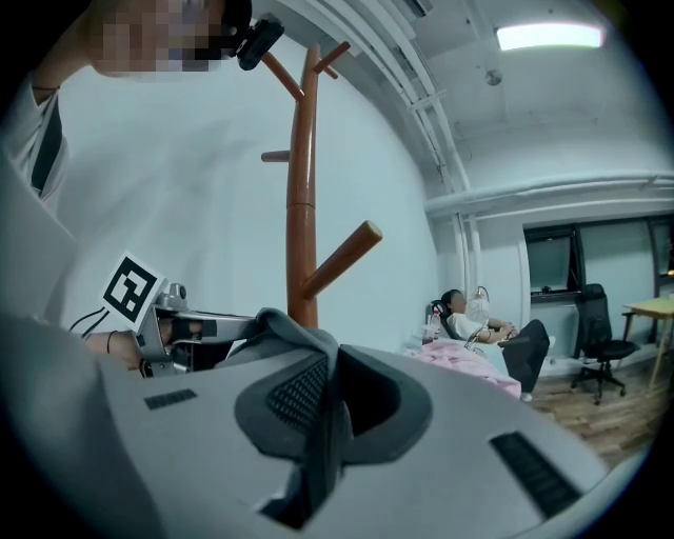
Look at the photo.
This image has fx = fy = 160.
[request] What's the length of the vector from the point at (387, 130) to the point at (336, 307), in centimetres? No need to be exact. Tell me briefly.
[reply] Somewhere around 149 cm.
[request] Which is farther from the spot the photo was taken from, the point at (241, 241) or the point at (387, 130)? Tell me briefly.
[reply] My answer is the point at (387, 130).
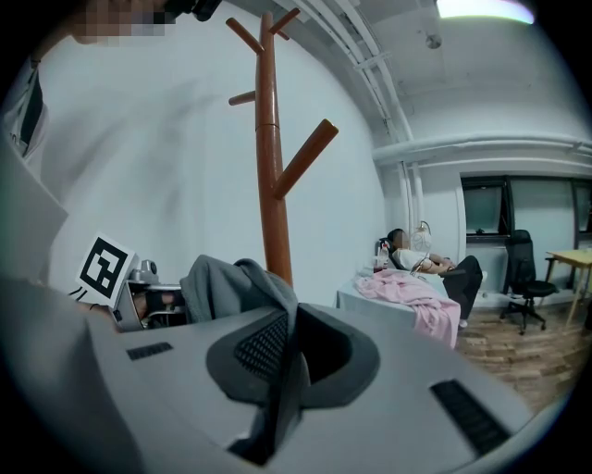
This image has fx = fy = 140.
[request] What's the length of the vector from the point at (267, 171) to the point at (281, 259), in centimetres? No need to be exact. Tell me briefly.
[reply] Somewhere around 10 cm.
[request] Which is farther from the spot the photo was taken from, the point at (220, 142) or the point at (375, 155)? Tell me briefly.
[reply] My answer is the point at (375, 155).
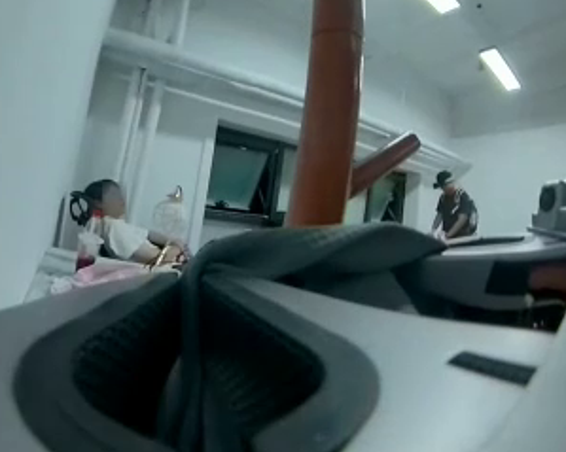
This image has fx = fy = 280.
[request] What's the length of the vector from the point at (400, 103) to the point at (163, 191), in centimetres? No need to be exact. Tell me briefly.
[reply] Somewhere around 315 cm.
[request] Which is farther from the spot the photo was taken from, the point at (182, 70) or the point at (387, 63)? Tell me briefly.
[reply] My answer is the point at (387, 63).
